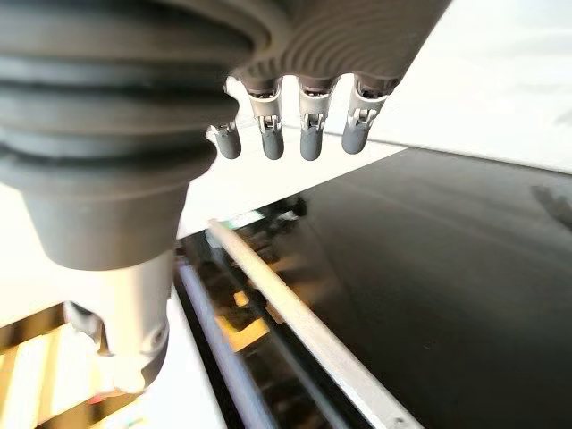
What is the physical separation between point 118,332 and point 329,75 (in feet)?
0.33

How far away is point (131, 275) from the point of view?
0.07m

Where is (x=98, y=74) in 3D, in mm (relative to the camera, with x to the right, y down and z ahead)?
(-28, -24, 45)

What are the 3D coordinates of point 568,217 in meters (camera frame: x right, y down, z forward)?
(0.316, -0.011, 0.297)

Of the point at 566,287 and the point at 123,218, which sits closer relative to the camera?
the point at 123,218

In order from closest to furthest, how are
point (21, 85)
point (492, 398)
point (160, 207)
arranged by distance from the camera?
point (21, 85)
point (160, 207)
point (492, 398)

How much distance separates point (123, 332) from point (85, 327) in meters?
0.02

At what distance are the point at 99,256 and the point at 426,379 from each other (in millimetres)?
275

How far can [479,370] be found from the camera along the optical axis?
0.23 meters

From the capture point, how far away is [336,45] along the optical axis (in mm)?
69

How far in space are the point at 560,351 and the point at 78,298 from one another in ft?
1.06

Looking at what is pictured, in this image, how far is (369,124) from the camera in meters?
0.15

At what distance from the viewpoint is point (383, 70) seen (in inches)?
3.20

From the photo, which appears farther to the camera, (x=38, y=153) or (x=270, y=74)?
(x=270, y=74)

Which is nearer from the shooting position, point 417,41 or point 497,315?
point 417,41

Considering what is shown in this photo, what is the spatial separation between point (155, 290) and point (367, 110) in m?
0.12

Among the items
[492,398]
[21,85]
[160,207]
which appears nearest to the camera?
[21,85]

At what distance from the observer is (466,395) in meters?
0.22

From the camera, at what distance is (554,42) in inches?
13.81

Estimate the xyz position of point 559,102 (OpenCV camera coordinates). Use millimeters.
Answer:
(377, -165, 364)

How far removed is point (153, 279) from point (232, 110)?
5.0cm

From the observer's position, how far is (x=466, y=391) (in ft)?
0.74

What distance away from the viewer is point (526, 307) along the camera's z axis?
0.819ft
